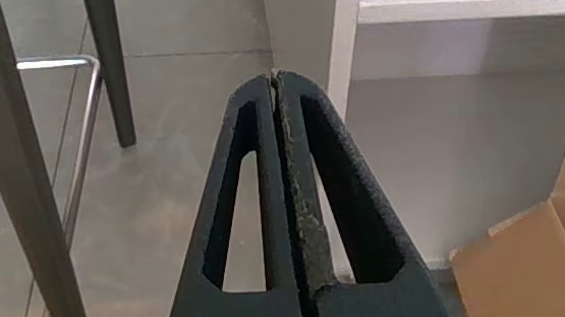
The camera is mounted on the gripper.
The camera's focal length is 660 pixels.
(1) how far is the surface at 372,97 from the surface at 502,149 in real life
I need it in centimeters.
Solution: Approximately 19.8 centimeters
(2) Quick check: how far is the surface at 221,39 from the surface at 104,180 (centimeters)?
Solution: Approximately 41.7 centimeters
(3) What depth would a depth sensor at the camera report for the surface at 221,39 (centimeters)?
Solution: Approximately 128.9 centimeters
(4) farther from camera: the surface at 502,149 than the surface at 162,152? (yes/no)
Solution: No
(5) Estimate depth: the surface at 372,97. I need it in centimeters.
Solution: Approximately 98.9 centimeters
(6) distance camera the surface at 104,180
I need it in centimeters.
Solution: Approximately 101.6 centimeters
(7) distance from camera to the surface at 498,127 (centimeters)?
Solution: Approximately 94.0 centimeters
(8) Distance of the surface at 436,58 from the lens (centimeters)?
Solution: Approximately 101.2 centimeters
